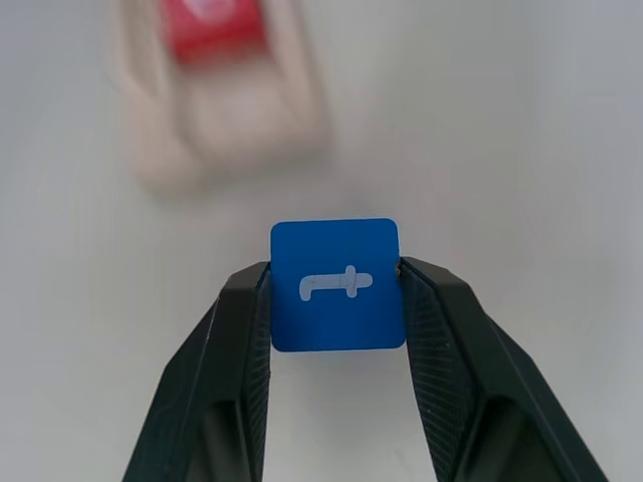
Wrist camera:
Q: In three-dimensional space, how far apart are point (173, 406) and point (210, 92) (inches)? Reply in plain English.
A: It's about 4.5 in.
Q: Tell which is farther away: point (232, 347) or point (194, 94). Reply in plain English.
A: Point (194, 94) is deeper.
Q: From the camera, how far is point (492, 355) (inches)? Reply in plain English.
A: It's roughly 2.4 in from the lens.
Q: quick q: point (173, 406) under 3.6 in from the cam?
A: Yes.
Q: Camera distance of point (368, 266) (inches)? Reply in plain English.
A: The camera is 3.8 in from point (368, 266).
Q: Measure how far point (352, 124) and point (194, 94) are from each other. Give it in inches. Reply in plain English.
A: Close to 2.3 in.
